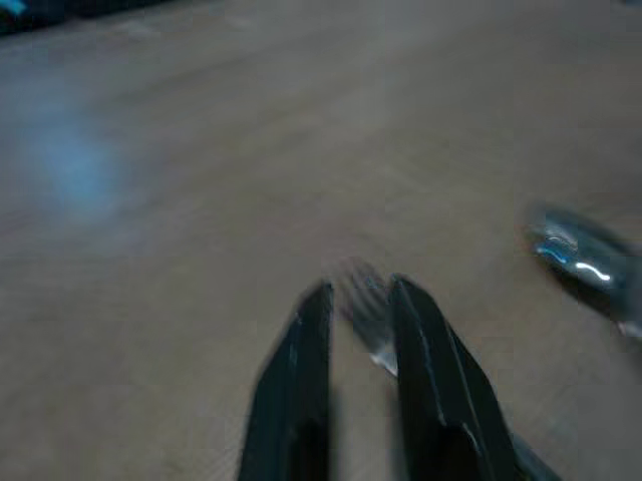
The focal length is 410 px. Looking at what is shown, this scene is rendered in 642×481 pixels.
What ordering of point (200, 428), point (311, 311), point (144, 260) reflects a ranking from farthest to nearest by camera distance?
point (144, 260)
point (200, 428)
point (311, 311)

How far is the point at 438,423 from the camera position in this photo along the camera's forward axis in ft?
0.209

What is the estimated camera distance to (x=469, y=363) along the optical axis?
0.075 m

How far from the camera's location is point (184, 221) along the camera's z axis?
0.202 meters

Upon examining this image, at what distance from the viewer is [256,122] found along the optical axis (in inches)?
10.46

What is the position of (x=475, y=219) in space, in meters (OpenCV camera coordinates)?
(0.074, -0.009, 0.199)

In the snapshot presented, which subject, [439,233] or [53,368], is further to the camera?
[439,233]

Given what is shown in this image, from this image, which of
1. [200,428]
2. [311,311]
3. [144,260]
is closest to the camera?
[311,311]

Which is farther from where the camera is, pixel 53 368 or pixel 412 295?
pixel 53 368

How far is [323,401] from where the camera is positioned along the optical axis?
0.234 ft

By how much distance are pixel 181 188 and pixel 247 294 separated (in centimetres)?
8.3

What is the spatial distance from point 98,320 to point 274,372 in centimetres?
11.9

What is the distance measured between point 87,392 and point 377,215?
0.141 metres

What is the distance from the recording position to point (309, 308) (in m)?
0.093

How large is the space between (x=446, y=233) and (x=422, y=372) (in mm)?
129

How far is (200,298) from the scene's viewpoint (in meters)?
0.170

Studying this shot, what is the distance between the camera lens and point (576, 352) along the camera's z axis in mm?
146

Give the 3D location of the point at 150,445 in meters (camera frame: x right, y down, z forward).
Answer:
(-0.055, 0.066, 0.129)

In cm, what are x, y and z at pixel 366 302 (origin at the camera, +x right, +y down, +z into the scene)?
(1.7, 2.6, 16.6)

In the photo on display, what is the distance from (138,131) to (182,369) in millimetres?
173

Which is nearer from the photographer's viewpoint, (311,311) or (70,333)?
(311,311)

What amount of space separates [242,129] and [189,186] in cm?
6.0

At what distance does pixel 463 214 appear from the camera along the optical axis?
20.2 cm
